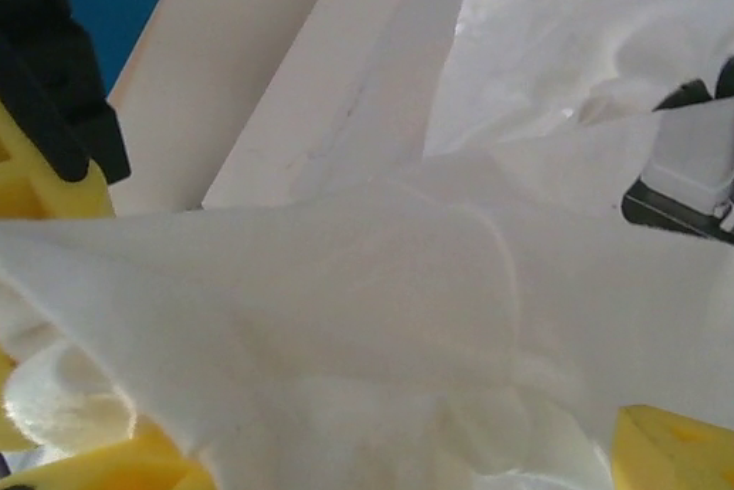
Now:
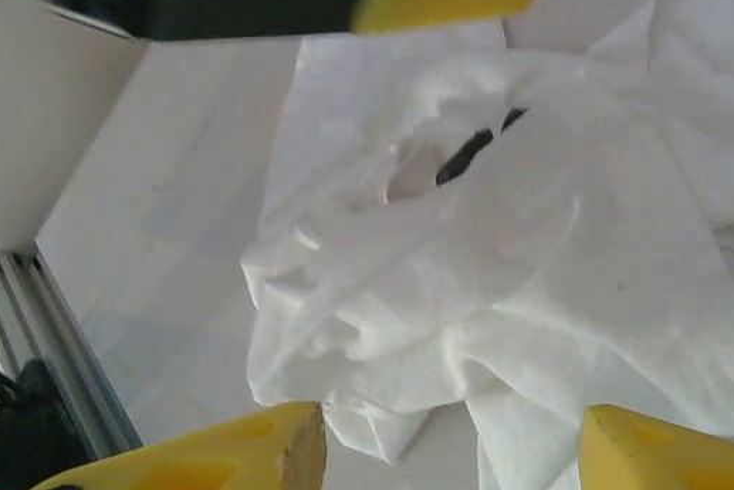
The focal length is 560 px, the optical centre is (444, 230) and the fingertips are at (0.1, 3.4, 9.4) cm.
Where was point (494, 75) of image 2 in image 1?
[694, 28]
